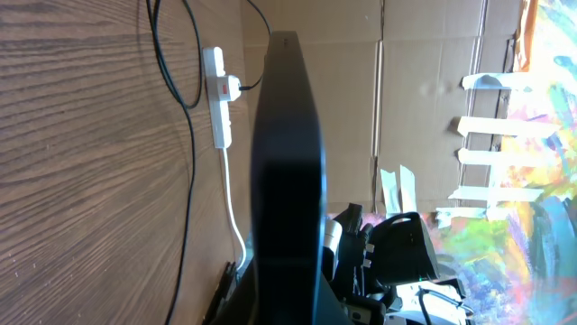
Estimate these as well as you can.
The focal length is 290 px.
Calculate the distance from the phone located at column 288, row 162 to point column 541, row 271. 1.564 meters
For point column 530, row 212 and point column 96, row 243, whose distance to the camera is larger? point column 530, row 212
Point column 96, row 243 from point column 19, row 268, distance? 0.072 meters
